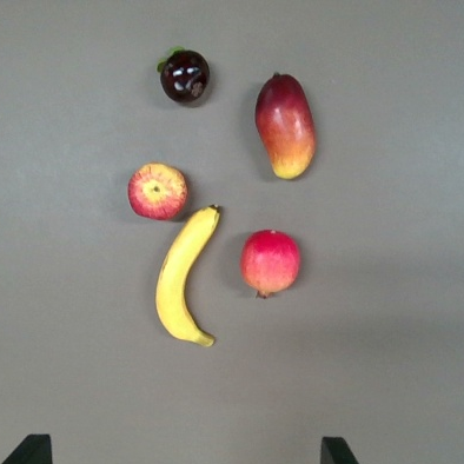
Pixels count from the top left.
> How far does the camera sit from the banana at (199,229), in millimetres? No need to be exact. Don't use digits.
five hundred eighty-nine millimetres
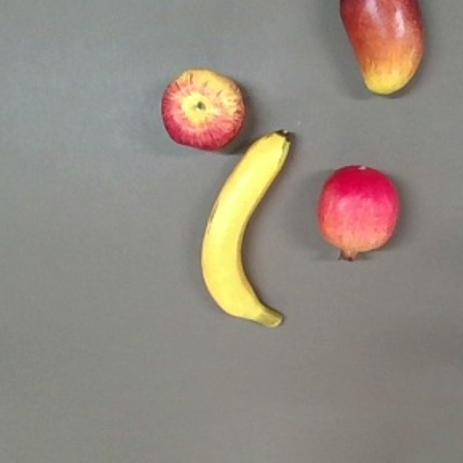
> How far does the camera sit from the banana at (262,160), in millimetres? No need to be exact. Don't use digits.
five hundred seventy-five millimetres
